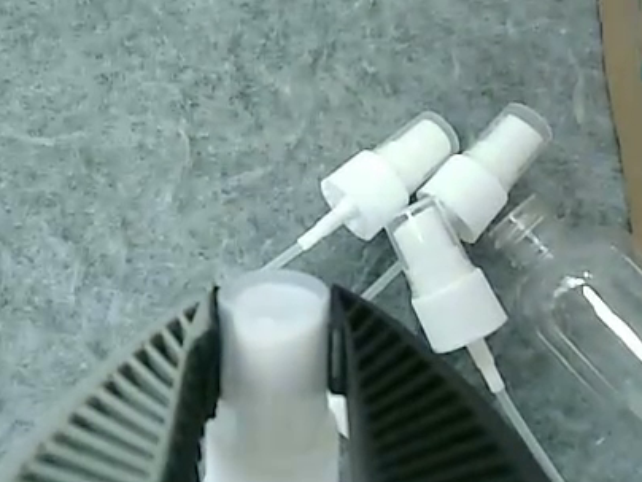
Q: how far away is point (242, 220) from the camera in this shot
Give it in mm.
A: Roughly 226 mm.
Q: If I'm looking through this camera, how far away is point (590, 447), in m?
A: Somewhere near 0.205 m.
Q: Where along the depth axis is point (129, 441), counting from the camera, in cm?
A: About 9.2 cm from the camera.
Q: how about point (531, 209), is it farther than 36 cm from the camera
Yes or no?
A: no
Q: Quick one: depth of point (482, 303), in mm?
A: Maybe 196 mm.
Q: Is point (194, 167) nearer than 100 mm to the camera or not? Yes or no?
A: no
